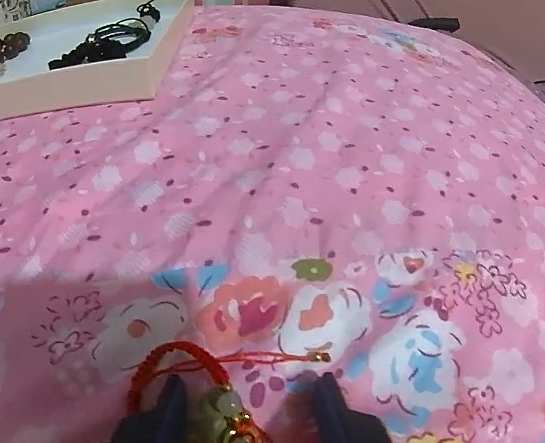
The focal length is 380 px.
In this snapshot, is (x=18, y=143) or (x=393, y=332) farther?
(x=18, y=143)

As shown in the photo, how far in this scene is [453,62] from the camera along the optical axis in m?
0.361

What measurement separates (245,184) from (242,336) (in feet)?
0.272

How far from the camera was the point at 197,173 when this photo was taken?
19.5 cm

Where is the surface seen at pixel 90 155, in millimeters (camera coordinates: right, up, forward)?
(-106, 42, 207)

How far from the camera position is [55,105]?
24.7cm

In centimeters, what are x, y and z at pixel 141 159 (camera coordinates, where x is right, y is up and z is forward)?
(-7.2, 3.6, 20.3)

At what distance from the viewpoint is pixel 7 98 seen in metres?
0.234

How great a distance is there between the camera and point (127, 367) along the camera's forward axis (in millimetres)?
119

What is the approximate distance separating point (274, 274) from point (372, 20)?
42.6 centimetres

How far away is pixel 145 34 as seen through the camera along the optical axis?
0.340 metres

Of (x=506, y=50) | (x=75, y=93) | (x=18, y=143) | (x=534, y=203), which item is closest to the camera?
(x=534, y=203)

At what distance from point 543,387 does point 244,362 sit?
0.128 meters

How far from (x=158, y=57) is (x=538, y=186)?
279mm

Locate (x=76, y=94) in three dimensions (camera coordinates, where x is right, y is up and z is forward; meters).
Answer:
(-0.140, 0.098, 0.244)

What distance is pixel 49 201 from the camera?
17.8 cm

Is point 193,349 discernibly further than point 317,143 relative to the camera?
No

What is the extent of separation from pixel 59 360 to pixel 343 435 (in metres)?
0.104

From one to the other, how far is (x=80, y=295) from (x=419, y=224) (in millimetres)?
156

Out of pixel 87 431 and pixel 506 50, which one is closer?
pixel 87 431

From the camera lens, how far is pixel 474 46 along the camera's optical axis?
3.142 feet

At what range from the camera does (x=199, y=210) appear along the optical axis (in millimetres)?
175

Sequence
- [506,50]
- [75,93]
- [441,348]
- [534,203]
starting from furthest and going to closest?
1. [506,50]
2. [75,93]
3. [534,203]
4. [441,348]
